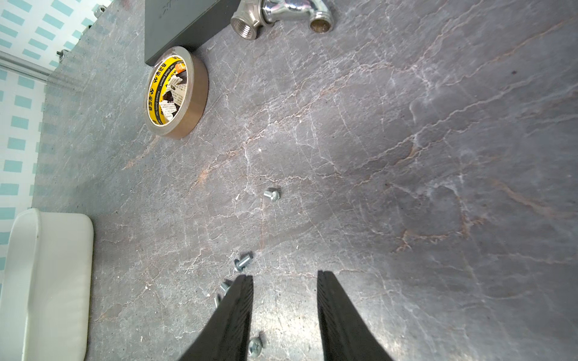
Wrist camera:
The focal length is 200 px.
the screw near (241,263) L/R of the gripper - left
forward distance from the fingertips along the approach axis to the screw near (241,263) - 6.6 cm
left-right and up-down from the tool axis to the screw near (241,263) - 3.9 cm left and 6.0 cm down
